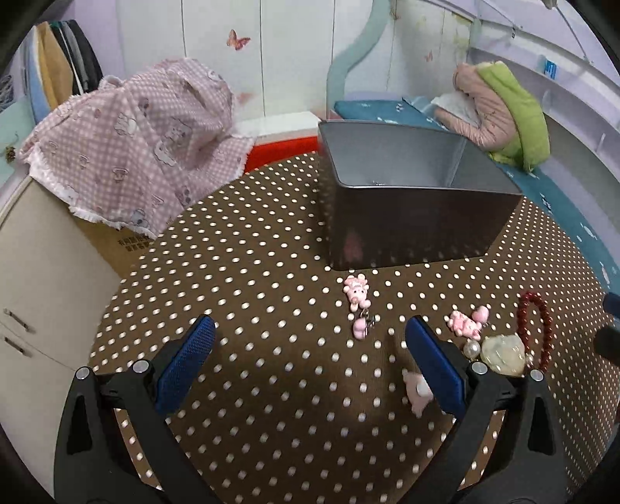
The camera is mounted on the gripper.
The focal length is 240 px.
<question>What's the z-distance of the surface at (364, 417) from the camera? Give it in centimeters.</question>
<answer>Depth: 10.0 cm.</answer>
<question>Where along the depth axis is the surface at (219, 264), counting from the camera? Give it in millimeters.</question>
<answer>Close to 165 mm.</answer>
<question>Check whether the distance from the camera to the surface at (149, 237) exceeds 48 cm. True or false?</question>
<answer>true</answer>
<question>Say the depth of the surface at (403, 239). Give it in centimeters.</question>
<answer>It's 14.2 cm away.</answer>
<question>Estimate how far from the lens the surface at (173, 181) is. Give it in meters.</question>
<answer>Depth: 0.583 m.</answer>
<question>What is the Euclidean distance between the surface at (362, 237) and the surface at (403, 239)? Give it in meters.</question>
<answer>Looks like 0.029 m.</answer>
